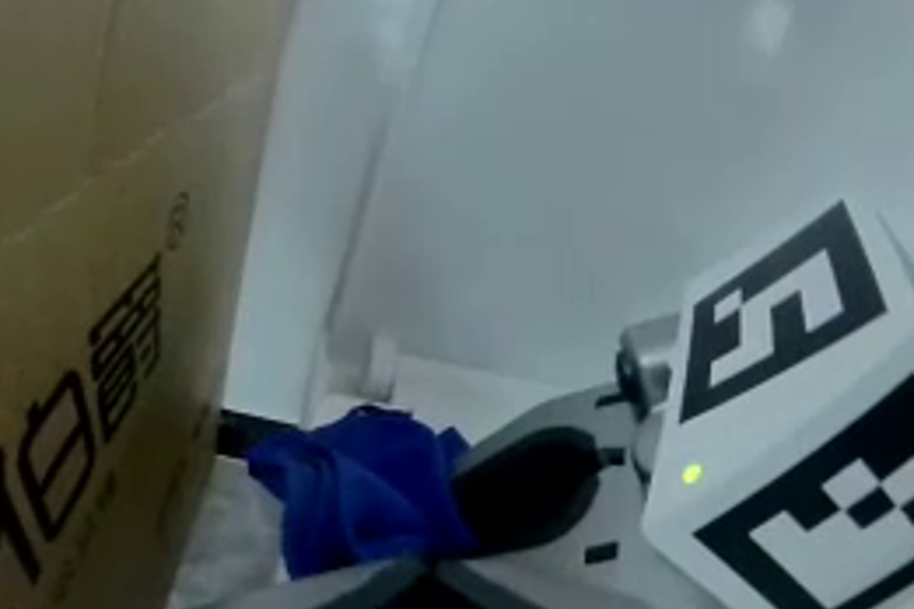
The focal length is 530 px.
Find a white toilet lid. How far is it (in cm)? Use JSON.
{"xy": [702, 22], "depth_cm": 22.8}
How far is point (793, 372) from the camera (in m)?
0.09
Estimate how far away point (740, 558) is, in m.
0.09
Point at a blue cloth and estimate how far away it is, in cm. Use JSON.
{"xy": [358, 488], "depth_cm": 17.9}
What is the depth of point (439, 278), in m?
0.29
